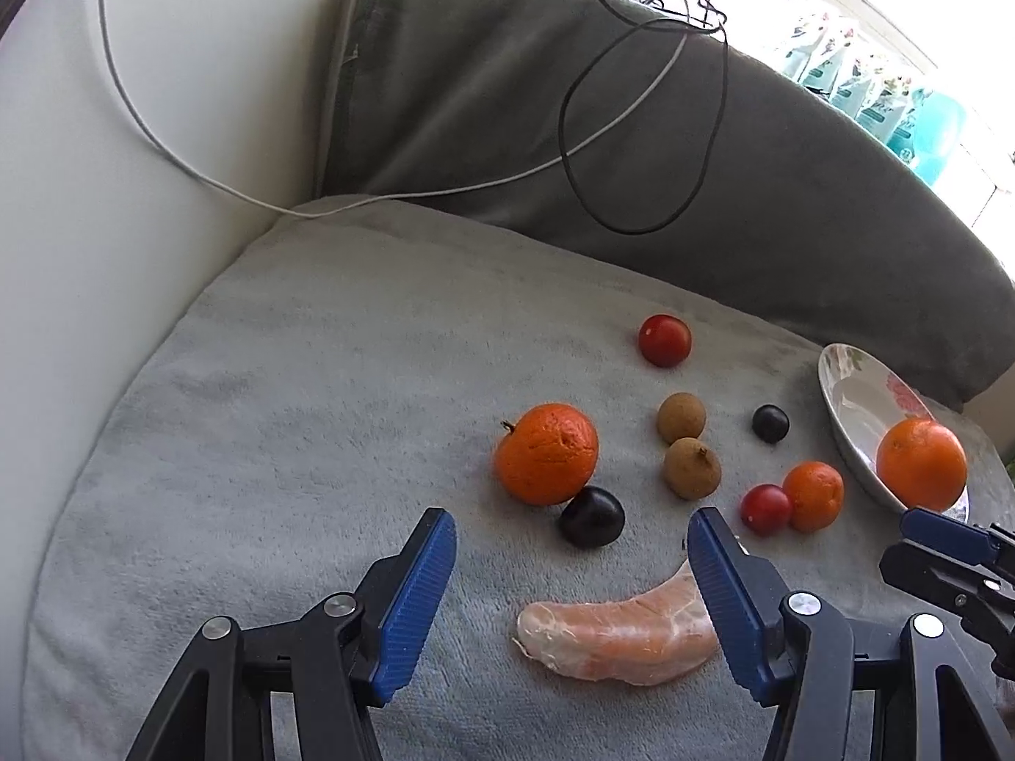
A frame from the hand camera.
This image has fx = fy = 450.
Question: After spinning the image a full circle, would the red cherry tomato near <664, 339> lie right or left of centre?
Answer: Right

Question: Suppose the red cherry tomato near <664, 339> and the dark fruit near <590, 521> were shifted, keeping their distances from the camera, so it looked straight through both. Which would be in front, the dark fruit near <590, 521> or the red cherry tomato near <664, 339>?
Answer: The dark fruit

Question: Which way should the red cherry tomato near <664, 339> slide to get farther from the centre of the photo, left or right?
Answer: Right

Question: If the two objects were actually the same size, which would look smaller in the image, the red cherry tomato near <664, 339> or the dark fruit near <590, 521>?
Answer: The red cherry tomato

